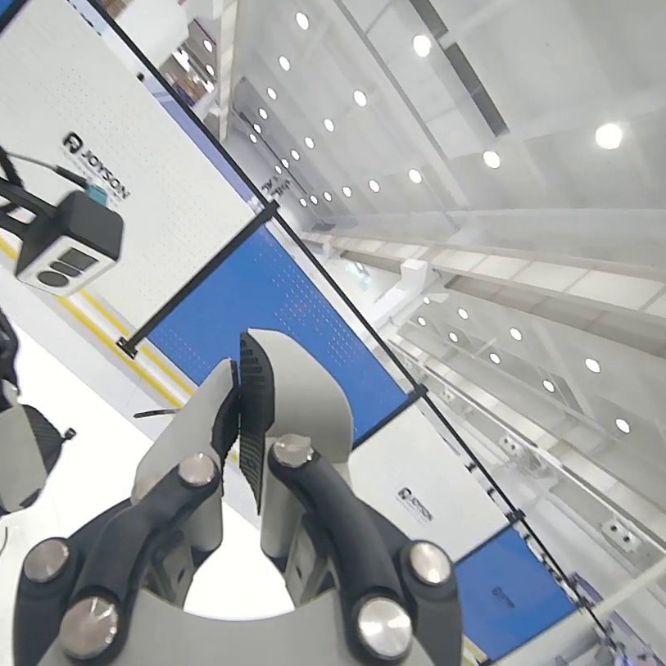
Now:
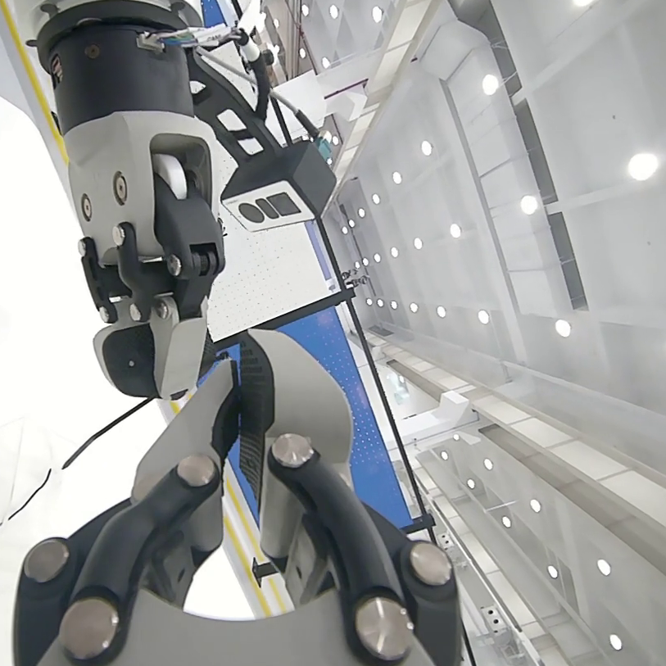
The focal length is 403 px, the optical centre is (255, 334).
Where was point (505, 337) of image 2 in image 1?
[441, 188]
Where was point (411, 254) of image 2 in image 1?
[326, 138]
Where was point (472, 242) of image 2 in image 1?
[380, 103]
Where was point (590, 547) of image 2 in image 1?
[575, 352]
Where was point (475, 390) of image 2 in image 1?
[429, 250]
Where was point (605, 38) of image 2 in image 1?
out of view
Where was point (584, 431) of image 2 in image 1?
[535, 249]
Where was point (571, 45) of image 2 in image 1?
out of view
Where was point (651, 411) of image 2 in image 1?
[589, 208]
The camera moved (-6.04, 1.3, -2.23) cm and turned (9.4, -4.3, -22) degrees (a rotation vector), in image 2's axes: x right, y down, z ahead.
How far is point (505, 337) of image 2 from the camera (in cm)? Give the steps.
Same point in image 1: (441, 188)
Lens distortion: too large to triangulate
Depth ≈ 521.1 cm
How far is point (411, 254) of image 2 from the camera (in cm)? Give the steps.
Same point in image 1: (326, 138)
Lens distortion: small
Corrected for the turn = (326, 138) rotated by (-9.4, 4.3, 22) degrees = (406, 254)
Disparity in x = 406 - 411 = -5 px, too small to triangulate
Depth ≈ 660.1 cm
